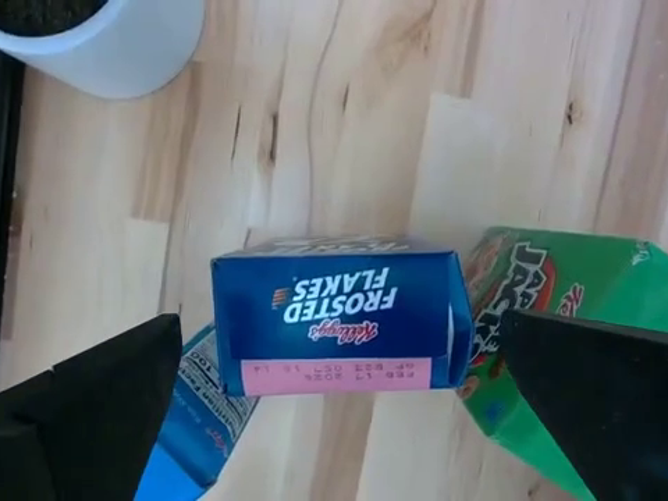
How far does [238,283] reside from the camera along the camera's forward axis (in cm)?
12.8

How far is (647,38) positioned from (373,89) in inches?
5.53

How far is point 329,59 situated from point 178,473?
0.683 feet

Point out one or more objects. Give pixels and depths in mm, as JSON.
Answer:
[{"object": "green box", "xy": [611, 290], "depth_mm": 134}]

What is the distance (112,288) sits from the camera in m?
0.252

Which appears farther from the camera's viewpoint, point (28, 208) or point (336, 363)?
point (28, 208)

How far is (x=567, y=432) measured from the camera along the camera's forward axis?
88mm

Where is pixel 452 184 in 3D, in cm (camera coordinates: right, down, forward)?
(6.3, -3.5, 24.8)

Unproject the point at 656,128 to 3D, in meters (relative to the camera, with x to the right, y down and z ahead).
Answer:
(0.166, -0.063, 0.246)

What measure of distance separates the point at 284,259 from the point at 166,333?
44 millimetres

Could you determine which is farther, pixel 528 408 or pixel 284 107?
pixel 284 107

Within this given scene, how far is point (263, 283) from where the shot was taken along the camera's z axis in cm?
12.8

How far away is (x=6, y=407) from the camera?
0.193 ft

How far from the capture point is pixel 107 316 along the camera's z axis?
0.831 feet

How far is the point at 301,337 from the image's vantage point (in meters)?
0.126

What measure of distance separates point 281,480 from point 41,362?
0.160 metres

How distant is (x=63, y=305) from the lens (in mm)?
253
